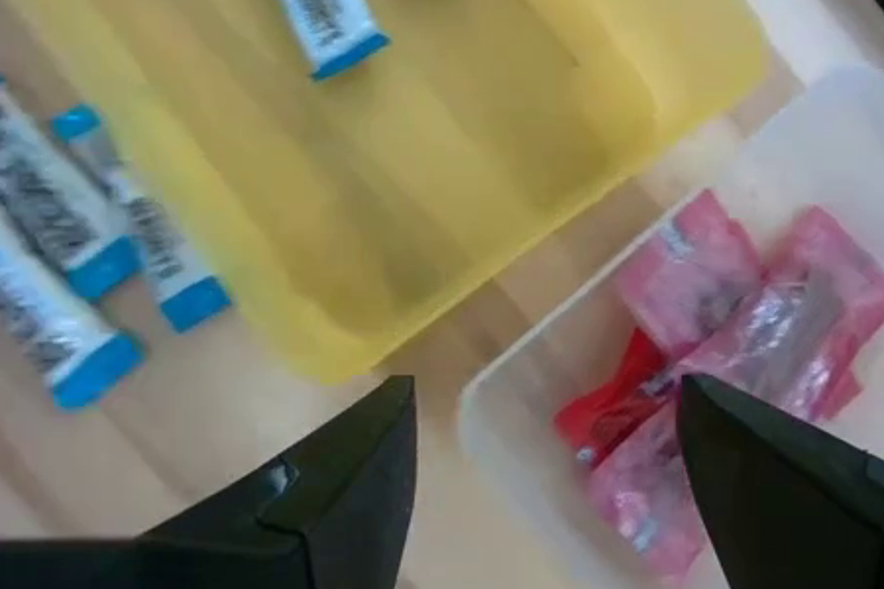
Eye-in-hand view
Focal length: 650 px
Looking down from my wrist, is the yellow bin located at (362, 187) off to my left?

Yes

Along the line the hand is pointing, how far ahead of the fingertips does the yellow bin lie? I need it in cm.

15.9 cm along the approach axis.

